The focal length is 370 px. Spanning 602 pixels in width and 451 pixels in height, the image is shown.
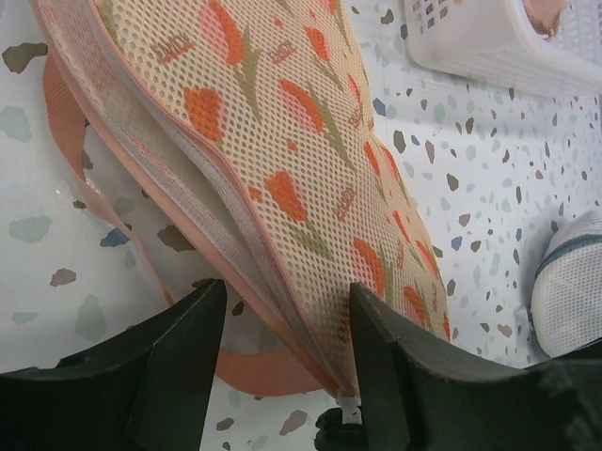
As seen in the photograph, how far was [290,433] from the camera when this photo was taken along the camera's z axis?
0.23m

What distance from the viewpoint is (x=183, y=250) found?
7.72 inches

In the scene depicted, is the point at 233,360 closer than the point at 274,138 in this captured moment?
No

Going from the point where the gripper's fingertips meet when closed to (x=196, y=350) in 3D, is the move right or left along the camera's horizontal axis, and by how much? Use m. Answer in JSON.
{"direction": "left", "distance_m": 0.024}

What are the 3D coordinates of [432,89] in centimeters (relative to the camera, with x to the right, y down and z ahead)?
(11.3, -12.6, 33.0)

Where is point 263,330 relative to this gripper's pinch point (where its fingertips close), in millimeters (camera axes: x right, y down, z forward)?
(-18, 37, 73)

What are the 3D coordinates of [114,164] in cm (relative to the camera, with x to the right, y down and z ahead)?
(-9.5, -3.1, 17.9)

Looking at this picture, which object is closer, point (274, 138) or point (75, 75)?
point (75, 75)

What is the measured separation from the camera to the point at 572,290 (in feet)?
1.27

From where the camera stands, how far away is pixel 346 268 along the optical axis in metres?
0.16

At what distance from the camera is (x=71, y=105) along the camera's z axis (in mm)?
164

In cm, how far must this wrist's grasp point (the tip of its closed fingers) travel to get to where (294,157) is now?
5.7

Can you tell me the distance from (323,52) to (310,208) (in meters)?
0.10

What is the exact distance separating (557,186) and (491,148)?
16.4 centimetres

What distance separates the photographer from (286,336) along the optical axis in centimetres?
14.1

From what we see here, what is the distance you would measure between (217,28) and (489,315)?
351 mm

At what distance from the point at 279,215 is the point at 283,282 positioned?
0.03m

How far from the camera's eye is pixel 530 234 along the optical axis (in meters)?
0.42

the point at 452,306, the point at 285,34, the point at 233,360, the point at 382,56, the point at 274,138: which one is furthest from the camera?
the point at 452,306

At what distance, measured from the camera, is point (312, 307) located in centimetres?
14.2

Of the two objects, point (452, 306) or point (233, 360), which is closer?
point (233, 360)

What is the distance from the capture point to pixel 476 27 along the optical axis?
246 mm

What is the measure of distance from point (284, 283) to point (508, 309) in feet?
1.12

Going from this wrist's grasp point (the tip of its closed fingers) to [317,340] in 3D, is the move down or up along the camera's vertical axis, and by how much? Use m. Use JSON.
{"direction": "down", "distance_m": 0.018}

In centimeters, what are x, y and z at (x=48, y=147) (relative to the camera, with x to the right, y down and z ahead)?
(-11.7, -3.7, 16.4)

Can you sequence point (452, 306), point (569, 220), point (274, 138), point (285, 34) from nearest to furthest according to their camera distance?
point (274, 138) < point (285, 34) < point (452, 306) < point (569, 220)

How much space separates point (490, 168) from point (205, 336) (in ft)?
1.18
